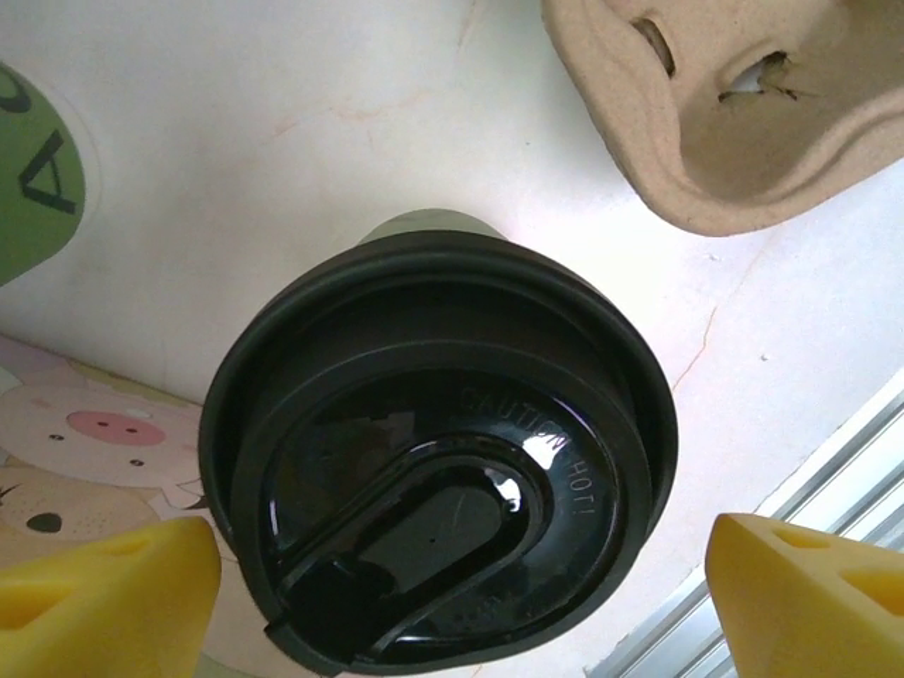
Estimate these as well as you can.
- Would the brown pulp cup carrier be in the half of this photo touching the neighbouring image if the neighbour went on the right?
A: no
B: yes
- B
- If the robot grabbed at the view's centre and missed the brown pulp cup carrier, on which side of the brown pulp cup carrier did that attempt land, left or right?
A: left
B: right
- A
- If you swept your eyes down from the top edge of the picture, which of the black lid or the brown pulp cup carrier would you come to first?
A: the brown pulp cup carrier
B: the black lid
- A
